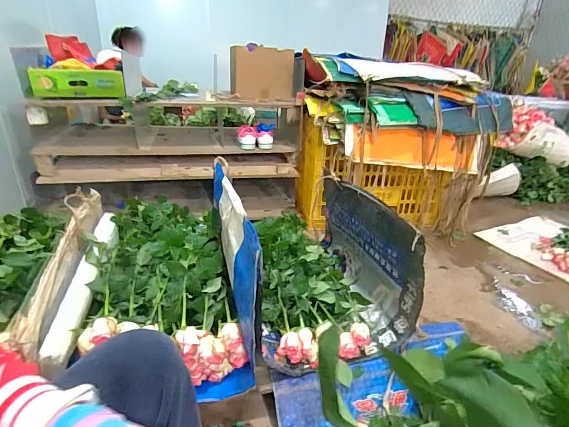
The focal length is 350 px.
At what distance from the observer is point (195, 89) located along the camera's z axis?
6.371ft

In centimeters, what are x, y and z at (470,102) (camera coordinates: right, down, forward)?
(80.3, -47.7, 149.6)

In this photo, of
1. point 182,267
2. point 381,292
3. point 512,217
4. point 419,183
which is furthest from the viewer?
point 512,217

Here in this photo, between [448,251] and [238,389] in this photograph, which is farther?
[448,251]

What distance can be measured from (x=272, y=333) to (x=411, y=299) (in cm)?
37.0

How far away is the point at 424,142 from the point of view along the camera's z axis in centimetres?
152.6

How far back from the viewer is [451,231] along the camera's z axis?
187.3cm

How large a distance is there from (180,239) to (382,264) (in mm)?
612

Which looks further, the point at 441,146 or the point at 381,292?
the point at 441,146

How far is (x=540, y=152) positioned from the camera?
2.359m

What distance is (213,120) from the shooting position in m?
2.532

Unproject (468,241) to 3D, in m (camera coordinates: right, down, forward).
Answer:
(0.953, 0.147, 1.800)

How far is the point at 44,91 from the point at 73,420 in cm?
160.2

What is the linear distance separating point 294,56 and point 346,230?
1075 mm

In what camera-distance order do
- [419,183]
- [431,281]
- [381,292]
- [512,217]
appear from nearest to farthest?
[381,292], [431,281], [419,183], [512,217]

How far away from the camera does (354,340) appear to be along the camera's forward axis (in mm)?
861

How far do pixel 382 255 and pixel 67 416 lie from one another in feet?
2.794

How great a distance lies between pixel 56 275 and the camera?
74.5 cm

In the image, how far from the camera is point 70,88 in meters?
1.469

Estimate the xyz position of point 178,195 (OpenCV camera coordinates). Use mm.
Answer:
(-602, -103, 1969)

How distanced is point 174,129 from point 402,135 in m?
1.340

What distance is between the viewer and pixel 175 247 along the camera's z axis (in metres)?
1.022
